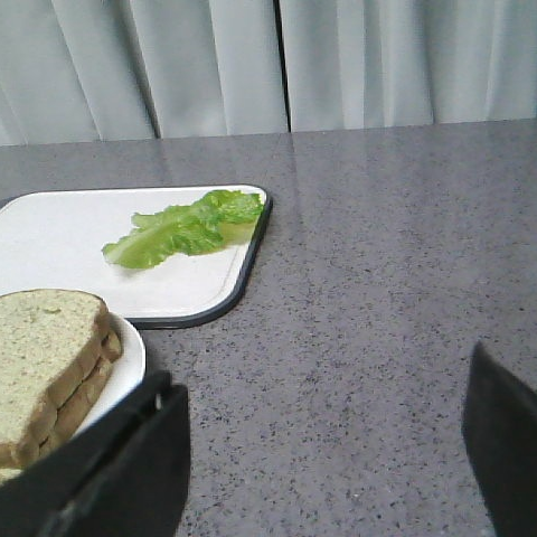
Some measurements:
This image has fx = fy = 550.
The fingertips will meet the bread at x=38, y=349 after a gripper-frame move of 7 inches left, 4 inches down and 8 inches forward.
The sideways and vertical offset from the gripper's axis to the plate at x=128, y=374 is 5 inches left and 5 inches down.
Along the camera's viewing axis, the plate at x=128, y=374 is 14 inches out.
